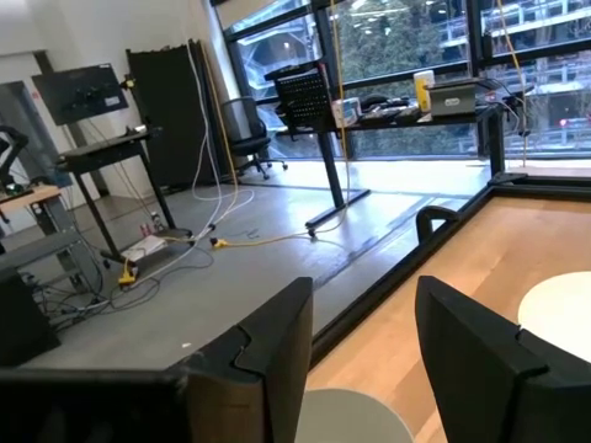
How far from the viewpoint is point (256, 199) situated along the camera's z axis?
3986 mm

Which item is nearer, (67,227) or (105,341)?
(105,341)

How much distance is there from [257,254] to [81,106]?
161.9cm

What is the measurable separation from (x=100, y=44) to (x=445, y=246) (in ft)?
15.07

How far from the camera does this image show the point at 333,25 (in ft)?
11.71

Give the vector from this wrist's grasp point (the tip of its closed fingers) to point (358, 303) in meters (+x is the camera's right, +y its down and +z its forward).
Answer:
(0.063, 0.087, 0.405)

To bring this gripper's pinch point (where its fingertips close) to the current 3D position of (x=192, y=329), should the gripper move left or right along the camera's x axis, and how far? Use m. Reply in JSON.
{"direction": "left", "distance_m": 0.562}

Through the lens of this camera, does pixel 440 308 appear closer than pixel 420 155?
Yes

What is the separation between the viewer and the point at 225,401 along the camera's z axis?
0.04 m

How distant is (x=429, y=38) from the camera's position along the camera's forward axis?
3.25 m

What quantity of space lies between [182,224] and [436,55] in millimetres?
2698

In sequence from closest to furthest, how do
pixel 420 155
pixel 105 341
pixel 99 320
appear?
pixel 105 341 → pixel 99 320 → pixel 420 155

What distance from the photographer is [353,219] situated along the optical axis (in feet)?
9.71

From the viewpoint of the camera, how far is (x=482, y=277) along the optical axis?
0.52 meters

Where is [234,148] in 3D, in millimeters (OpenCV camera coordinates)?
(-622, -758, 4215)

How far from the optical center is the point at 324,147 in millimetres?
3040

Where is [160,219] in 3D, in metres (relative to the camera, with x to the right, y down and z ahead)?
(-1.260, -0.015, 3.878)

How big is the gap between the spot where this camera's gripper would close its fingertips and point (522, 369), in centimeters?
5.4

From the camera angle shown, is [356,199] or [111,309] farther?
[356,199]

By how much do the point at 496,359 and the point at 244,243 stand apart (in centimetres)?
302.4

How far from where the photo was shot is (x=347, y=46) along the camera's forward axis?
12.080 feet

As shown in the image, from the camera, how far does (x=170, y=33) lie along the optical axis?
429.6cm

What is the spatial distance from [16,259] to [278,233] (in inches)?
64.04

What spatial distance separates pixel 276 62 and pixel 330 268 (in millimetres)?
2678

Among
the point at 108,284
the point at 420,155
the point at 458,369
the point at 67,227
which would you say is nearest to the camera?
the point at 458,369

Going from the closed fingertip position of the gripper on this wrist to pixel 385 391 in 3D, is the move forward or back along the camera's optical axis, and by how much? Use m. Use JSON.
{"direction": "forward", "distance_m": 0.276}

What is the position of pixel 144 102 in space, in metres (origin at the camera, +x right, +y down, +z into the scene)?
(-1.412, -1.119, 3.893)
